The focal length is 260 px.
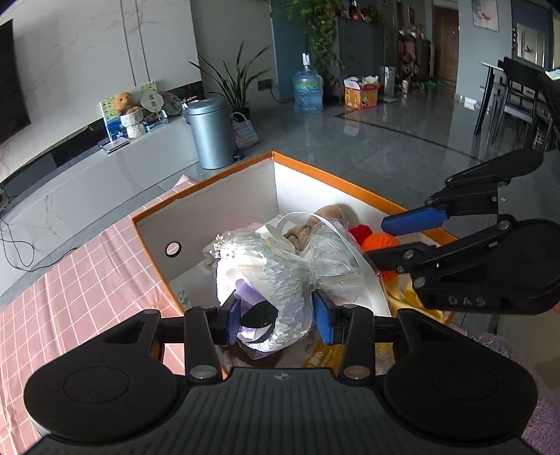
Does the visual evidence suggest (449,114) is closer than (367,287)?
No

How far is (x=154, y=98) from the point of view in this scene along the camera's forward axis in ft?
4.35

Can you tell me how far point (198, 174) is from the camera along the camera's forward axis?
4.887ft

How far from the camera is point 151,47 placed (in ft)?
3.88

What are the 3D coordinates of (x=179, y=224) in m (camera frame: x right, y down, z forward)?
(-0.125, -0.010, 0.301)

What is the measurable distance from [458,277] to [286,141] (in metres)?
1.75

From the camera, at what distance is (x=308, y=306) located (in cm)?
13.7

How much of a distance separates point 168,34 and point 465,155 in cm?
223.2

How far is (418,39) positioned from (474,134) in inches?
117.40

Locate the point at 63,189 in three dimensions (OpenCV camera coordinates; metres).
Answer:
(-1.138, -0.226, 0.995)

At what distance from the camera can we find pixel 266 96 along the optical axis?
2055mm

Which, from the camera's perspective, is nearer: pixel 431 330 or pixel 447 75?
pixel 431 330

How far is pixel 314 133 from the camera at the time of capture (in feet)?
5.94

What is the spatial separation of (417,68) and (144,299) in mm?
5140

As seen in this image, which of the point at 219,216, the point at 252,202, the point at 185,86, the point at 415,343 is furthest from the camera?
the point at 185,86

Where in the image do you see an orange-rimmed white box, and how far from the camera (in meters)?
[210, 217], 0.330 meters

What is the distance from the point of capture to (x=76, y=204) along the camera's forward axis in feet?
3.55

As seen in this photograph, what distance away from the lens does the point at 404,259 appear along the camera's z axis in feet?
0.45
